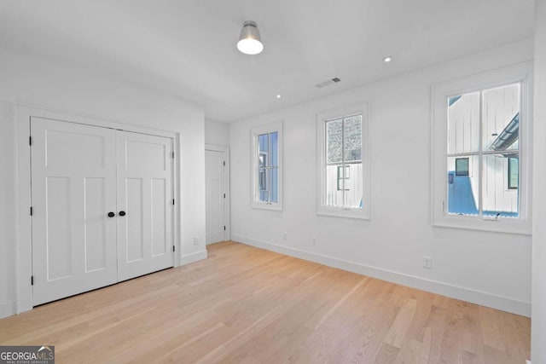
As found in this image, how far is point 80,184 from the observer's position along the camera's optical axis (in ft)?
9.14

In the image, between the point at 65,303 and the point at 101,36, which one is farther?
the point at 65,303

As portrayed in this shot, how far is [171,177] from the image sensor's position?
12.1 feet

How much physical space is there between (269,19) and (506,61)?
2511 millimetres

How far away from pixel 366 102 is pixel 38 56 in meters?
4.04

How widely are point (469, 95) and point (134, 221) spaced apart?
4601 millimetres

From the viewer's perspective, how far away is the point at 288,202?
4281 mm

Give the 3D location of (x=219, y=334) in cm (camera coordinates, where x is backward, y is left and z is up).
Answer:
(-203, 48, -138)

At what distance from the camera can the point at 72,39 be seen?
2.21 metres

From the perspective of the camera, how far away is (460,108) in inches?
104

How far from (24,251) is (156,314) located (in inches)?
62.0

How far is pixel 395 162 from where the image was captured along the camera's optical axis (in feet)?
10.0

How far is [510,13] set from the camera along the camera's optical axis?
190cm

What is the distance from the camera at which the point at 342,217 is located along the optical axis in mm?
3551

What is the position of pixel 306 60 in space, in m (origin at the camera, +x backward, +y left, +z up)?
(-2.62, -0.39, 1.42)

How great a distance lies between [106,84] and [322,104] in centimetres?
314

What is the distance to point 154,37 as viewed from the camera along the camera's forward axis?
2180 millimetres

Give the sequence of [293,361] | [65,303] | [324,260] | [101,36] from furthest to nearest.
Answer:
[324,260], [65,303], [101,36], [293,361]

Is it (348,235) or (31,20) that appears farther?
(348,235)

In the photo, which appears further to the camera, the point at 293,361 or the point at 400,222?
the point at 400,222

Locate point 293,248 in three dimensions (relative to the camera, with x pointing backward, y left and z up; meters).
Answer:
(-4.18, -0.37, -1.24)

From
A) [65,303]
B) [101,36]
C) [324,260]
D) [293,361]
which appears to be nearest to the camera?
[293,361]

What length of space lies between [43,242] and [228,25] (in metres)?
3.06
